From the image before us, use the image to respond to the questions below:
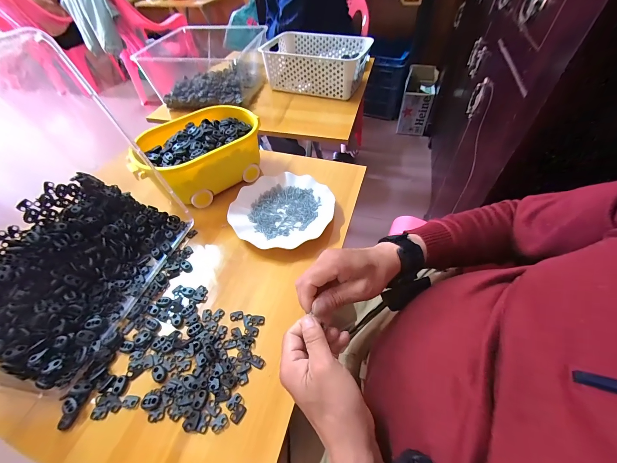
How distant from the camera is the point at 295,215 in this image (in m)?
0.486

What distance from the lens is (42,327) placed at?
33.2cm

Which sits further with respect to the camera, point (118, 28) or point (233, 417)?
point (118, 28)

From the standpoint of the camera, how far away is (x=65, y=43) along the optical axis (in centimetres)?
190.3

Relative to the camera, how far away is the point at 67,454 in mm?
283

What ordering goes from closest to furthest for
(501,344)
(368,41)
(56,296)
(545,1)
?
(501,344), (56,296), (545,1), (368,41)

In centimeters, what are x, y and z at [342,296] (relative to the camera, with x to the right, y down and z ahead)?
(3.8, 7.4, 29.8)

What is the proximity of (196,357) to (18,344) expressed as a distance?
0.207 m

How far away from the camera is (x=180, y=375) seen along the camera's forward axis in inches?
12.88

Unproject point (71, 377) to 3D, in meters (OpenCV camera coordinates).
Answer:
(-0.288, 0.178, 0.320)

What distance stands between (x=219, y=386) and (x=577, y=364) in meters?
0.333

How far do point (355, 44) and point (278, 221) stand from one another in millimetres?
714

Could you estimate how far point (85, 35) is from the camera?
1.493m

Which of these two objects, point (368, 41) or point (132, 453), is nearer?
point (132, 453)

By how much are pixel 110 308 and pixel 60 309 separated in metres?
0.055

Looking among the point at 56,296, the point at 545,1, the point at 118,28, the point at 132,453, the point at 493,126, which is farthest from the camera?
the point at 118,28

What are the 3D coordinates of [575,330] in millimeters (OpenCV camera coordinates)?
(196, 73, 193)

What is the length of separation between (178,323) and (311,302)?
20.3 centimetres

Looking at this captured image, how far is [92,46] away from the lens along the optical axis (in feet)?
5.040

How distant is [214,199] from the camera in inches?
20.84

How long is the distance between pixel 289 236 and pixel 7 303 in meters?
0.377

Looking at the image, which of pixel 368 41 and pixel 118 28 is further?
pixel 118 28

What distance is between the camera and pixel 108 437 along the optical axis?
29.1 centimetres
